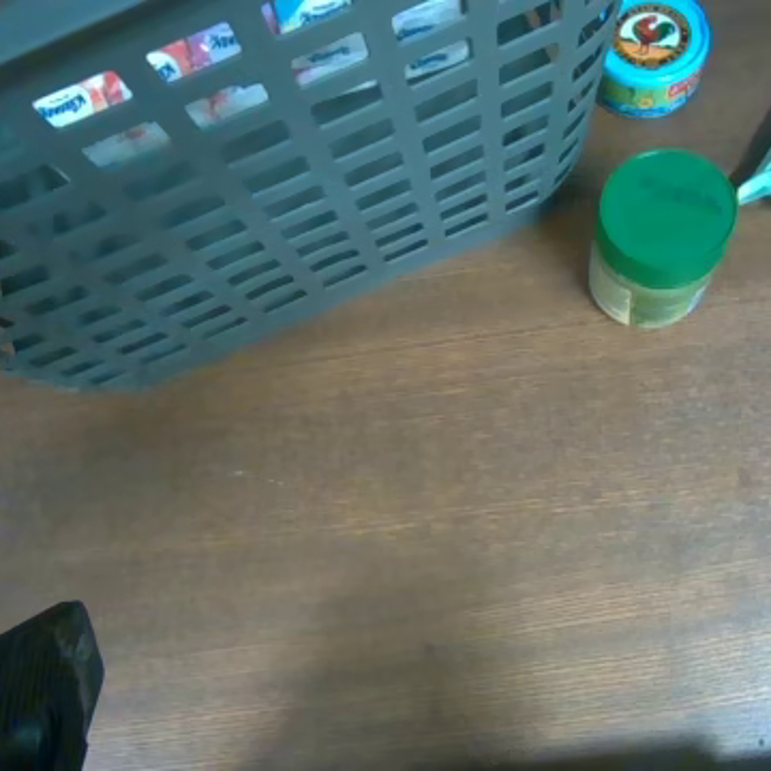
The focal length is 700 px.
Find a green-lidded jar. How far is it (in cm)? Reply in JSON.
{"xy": [667, 206], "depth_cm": 33.8}
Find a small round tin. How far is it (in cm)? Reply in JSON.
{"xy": [658, 54], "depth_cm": 42.5}
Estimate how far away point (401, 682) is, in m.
0.368
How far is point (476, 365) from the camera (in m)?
0.414
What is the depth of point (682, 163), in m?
0.343
